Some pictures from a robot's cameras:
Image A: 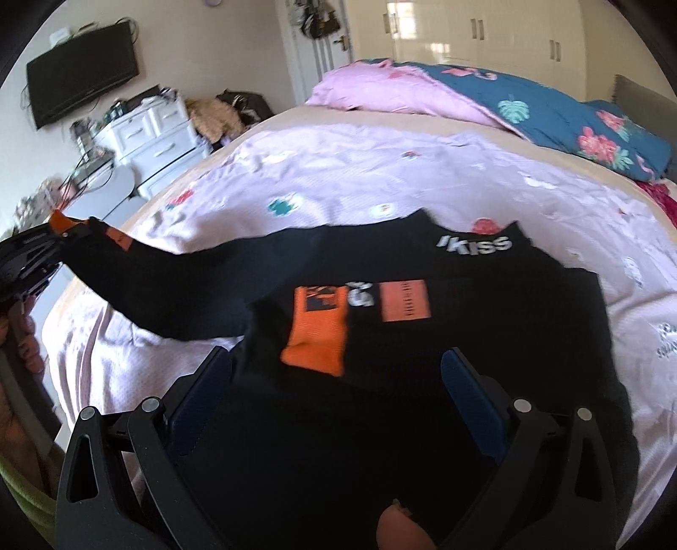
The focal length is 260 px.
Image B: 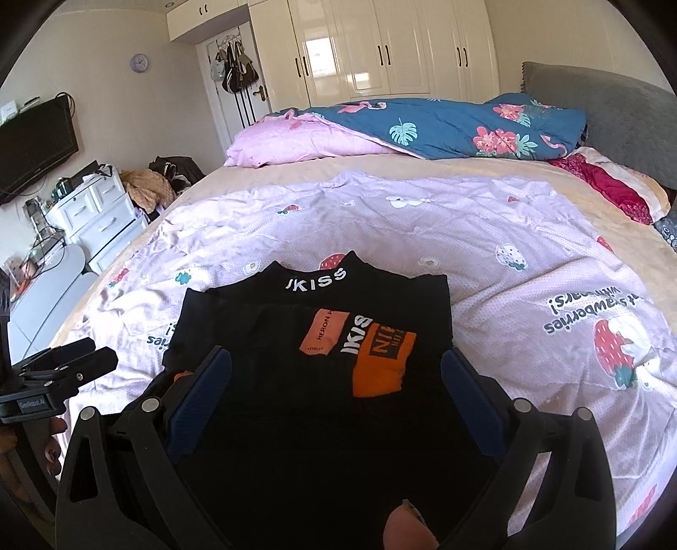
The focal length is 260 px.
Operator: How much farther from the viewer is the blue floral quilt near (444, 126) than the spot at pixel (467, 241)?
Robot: 38.8 centimeters
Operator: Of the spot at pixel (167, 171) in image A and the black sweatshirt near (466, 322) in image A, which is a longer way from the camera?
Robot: The spot at pixel (167, 171) in image A
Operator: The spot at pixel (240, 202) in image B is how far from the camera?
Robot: 67.1 centimeters
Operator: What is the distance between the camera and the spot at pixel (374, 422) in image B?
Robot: 20.8 centimeters
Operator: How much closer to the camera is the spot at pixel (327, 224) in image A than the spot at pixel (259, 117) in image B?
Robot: 225.3 centimeters
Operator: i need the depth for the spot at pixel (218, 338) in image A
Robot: 24.1 centimeters
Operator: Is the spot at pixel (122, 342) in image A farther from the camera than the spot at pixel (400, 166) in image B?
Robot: No
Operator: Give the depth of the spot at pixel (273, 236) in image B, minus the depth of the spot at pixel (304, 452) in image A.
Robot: 38.2 centimeters
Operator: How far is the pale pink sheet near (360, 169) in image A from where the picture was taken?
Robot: 45.4 centimeters
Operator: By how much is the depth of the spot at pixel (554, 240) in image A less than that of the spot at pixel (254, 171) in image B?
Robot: 84.2 centimeters
